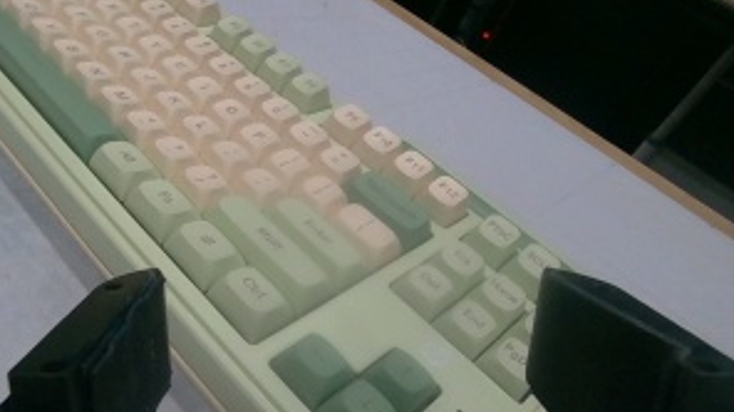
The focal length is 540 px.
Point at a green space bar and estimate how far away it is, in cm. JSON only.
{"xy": [58, 95], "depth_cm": 20.2}
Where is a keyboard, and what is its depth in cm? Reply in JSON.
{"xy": [353, 274], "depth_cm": 18.4}
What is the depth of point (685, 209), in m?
0.388
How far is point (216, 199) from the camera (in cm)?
19.0
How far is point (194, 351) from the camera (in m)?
0.161
